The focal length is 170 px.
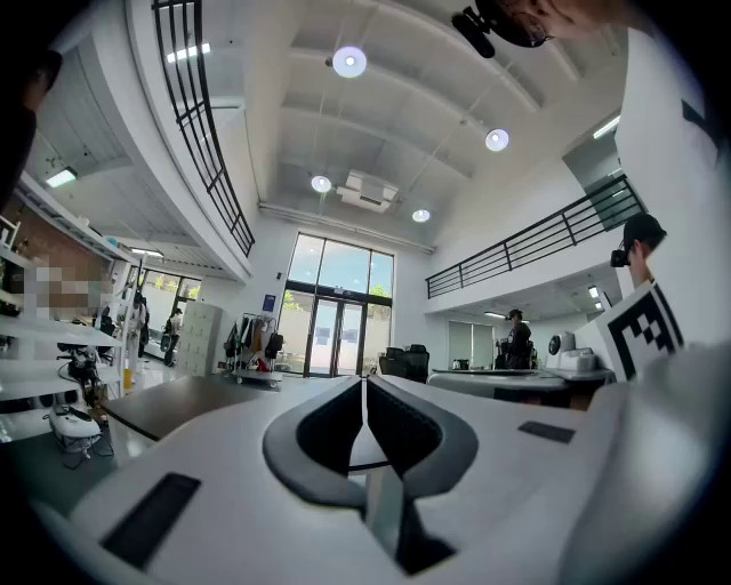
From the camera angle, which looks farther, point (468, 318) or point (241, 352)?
point (468, 318)

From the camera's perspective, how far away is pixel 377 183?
429.4cm

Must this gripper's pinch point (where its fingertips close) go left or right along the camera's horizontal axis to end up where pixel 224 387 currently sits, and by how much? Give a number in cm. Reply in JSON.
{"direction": "left", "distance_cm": 95.0}

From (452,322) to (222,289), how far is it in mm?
7846

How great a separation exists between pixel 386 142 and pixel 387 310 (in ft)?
16.682

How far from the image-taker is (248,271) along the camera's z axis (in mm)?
4035

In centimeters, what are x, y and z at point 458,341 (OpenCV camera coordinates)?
(373.3, 197.2, 611.9)

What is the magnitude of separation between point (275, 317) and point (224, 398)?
153.87 inches

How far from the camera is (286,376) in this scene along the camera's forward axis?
4.250m

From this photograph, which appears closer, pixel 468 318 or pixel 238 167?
pixel 238 167

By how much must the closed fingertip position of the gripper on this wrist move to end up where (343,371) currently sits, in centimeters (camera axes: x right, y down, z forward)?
(-62.9, 241.2, 481.1)

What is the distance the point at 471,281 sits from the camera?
174.34 inches

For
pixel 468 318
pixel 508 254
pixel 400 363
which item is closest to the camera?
pixel 400 363

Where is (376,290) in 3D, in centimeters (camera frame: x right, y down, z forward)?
(43.2, -0.9, 582.4)

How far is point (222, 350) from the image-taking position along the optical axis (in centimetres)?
358.9

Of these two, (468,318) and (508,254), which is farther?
(468,318)

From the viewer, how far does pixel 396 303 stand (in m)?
5.660

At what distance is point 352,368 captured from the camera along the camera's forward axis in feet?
16.490

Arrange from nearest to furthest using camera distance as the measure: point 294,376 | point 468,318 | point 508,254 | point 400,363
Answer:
point 400,363, point 508,254, point 294,376, point 468,318

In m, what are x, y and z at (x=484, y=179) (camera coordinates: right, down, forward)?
(3.602, -3.310, 3.953)

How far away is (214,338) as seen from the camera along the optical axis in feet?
11.358

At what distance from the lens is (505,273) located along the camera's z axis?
3383 mm

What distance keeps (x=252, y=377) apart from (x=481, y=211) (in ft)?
23.455

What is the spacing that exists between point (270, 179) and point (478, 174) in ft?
20.859

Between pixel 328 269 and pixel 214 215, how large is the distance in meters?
3.669

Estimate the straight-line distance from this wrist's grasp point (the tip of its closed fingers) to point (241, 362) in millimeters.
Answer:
4774

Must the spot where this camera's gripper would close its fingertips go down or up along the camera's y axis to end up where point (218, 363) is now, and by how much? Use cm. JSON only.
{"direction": "down", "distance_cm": 182.3}
